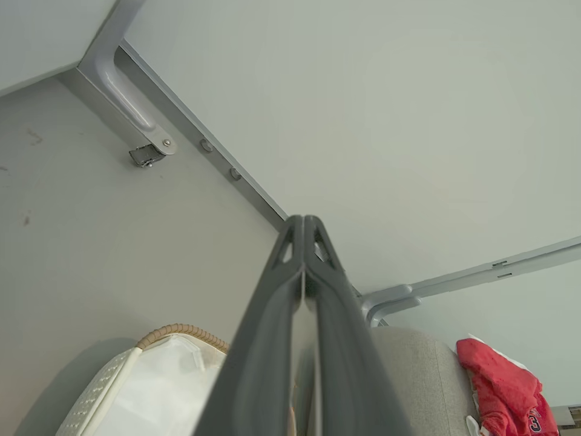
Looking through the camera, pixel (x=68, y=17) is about 34.6 centimeters away.
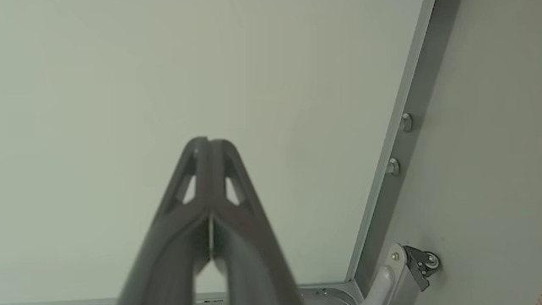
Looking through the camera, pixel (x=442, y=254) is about 80.8 centimeters away.
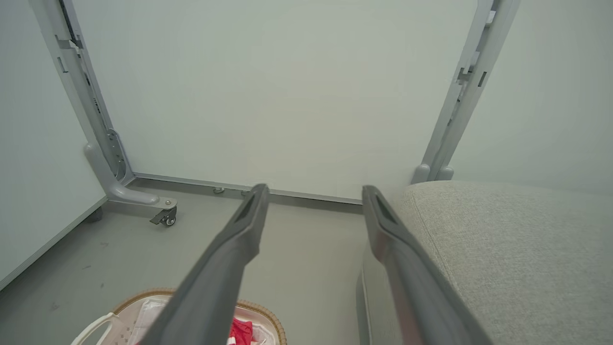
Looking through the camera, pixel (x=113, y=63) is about 61.8 centimeters away.
